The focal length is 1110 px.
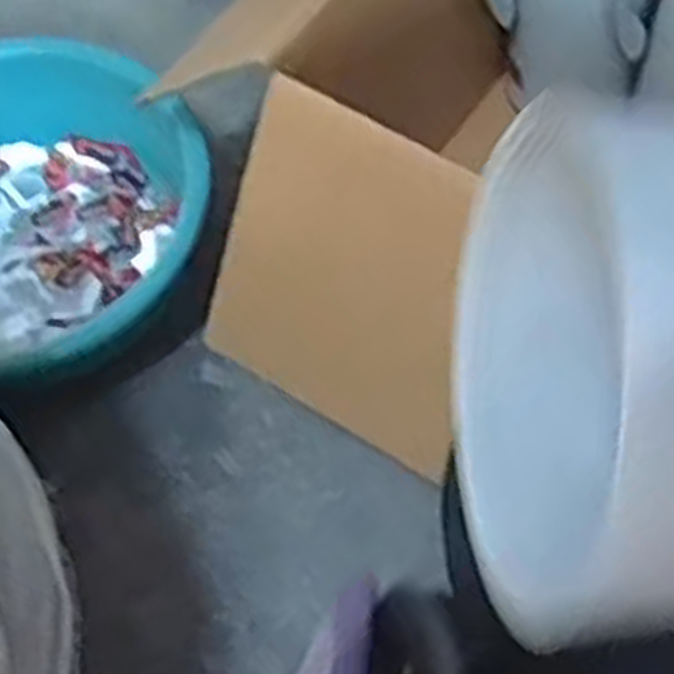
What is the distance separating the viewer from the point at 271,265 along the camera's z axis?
0.79 metres

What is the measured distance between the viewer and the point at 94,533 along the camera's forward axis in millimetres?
940

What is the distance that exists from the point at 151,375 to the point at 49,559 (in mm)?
344

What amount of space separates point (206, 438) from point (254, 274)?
22.6 centimetres

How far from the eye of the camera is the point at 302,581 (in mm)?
906

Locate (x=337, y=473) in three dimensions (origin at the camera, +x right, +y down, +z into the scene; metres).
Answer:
(0.001, 0.116, 0.949)

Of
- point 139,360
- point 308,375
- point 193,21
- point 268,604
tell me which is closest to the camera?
point 308,375

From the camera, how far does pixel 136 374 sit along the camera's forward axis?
99.0 centimetres

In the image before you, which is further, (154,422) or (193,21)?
(193,21)

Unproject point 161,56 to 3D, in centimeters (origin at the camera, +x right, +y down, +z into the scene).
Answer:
(-19.4, -31.1, 125.8)

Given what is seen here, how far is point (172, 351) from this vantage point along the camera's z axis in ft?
3.29

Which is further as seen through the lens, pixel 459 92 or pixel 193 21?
pixel 193 21

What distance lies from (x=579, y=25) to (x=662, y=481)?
0.81 m

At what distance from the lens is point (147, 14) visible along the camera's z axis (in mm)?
1263

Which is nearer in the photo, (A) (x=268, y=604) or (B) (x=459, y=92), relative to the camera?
(A) (x=268, y=604)

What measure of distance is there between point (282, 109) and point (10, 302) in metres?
0.42

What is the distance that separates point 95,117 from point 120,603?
0.46 m

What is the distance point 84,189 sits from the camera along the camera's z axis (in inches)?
43.43

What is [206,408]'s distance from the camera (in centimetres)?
98.8

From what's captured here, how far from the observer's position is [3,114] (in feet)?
3.58

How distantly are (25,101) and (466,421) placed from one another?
0.82m

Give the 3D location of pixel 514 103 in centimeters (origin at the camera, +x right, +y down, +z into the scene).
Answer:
(18.0, -23.7, 111.6)

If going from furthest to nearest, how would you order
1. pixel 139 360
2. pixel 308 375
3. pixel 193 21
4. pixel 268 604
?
pixel 193 21 > pixel 139 360 > pixel 268 604 > pixel 308 375
